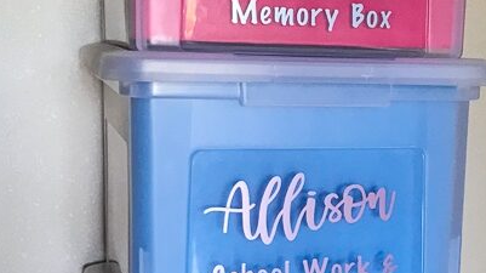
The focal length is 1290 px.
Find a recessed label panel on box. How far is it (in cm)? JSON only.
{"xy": [304, 242], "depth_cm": 117.7}
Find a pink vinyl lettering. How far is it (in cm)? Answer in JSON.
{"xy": [303, 214], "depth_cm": 117.0}
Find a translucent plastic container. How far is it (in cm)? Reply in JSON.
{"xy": [284, 195], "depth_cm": 116.4}
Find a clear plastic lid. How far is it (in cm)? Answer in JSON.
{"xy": [282, 69], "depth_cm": 113.7}
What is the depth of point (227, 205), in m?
1.152
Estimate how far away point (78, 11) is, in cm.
139.3
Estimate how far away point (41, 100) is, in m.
1.396
